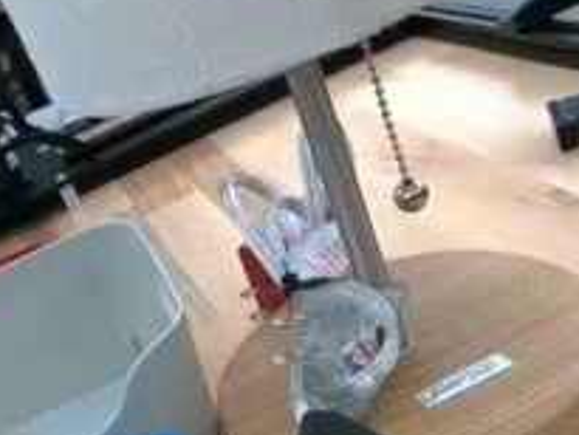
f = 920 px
Query: distance camera pixel <487, 337>
In centimetres, please. A rough figure will do.
Result: 35
Query: I'd like the distance from the camera to pixel <478, 391>. In centimetres, please. A rough figure will do.
Result: 32
Query: Is pixel <498, 377> out past 50 centimetres from the camera?
Result: No
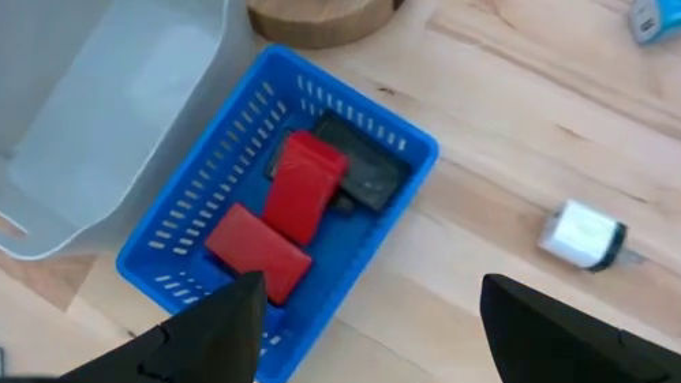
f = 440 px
Query: distance camera pixel <393, 190>
In centimetres, please. A rough figure will do.
Result: 26
Query: I'd like the distance from the camera to pixel <632, 128>. In centimetres, please. A rough figure will do.
Result: 28
Query: Is pixel <118, 169> out past 40 centimetres from the camera?
Result: No
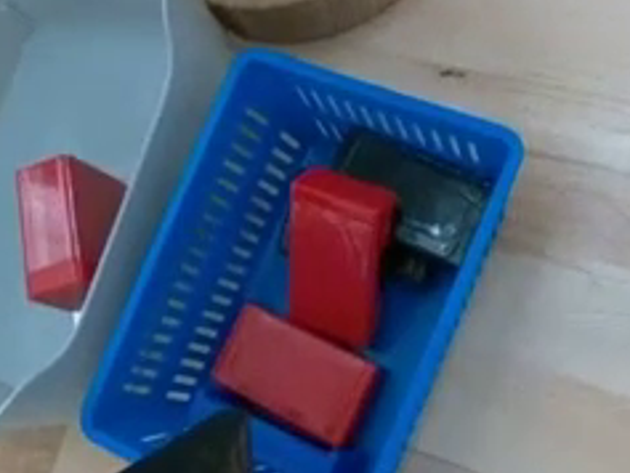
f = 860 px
Query: distance camera pixel <445, 89>
In centimetres, please. A rough figure will do.
Result: 35
Query: I'd like the distance from the camera to pixel <75, 261>. In centimetres, please. A rough figure will do.
Result: 34
Query: Is pixel <442, 469> out past 50 centimetres from the camera?
Result: No
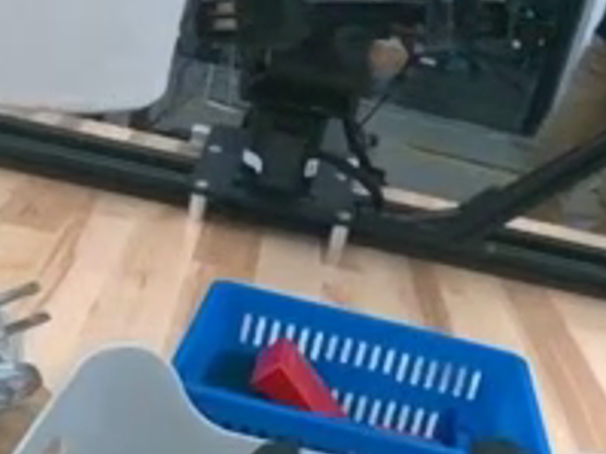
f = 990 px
Query: distance camera pixel <500, 223>
In centimetres, please. A rough figure will do.
Result: 77
Query: I'd like the distance from the camera to pixel <464, 242>. In centimetres, please. A rough figure will do.
Result: 78
Query: Is pixel <491, 193> out past 100 centimetres from the camera?
Result: No
